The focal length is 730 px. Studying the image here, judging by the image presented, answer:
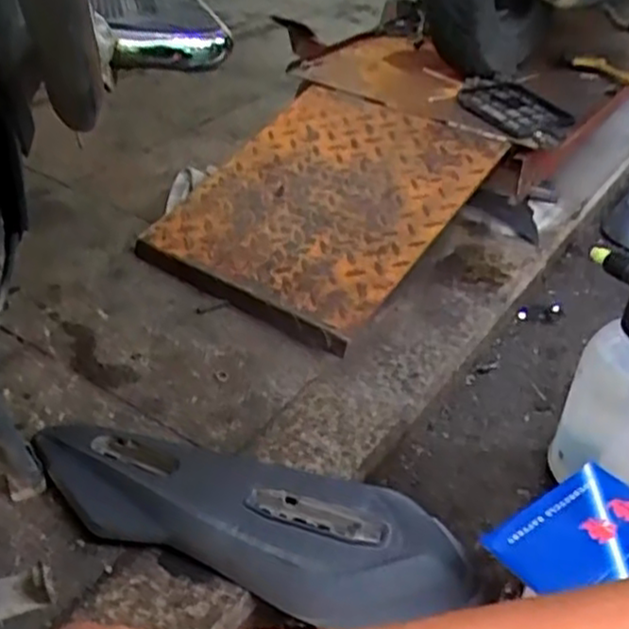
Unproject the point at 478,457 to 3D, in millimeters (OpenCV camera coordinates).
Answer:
(186, 162, 821)

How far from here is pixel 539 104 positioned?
114.9 cm

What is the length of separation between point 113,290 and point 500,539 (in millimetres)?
586

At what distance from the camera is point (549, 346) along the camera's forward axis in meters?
0.985

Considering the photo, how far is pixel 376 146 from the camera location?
1.074m

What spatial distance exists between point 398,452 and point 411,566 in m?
0.200

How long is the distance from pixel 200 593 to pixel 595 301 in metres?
0.738

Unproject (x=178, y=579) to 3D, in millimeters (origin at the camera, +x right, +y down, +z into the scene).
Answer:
(-119, 231, 635)

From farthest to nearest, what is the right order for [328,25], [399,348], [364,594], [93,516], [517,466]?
[328,25] → [399,348] → [517,466] → [93,516] → [364,594]

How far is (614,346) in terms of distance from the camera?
66.6cm

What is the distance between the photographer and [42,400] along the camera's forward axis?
0.791 metres

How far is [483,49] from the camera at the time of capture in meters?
1.142

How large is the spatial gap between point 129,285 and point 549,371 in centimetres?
56.7

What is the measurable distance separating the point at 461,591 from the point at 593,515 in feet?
0.442

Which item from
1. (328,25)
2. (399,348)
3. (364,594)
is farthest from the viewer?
(328,25)

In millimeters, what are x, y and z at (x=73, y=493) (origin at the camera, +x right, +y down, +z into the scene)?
(-228, 169, 690)

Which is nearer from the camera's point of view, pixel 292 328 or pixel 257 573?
pixel 257 573

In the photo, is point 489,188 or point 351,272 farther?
point 489,188

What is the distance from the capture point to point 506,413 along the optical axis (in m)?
0.869

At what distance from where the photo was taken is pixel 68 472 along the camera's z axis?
2.297 ft

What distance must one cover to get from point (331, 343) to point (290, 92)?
2.556 feet

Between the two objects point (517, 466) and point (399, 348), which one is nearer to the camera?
point (517, 466)

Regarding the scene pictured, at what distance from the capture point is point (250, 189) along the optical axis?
1.048 meters
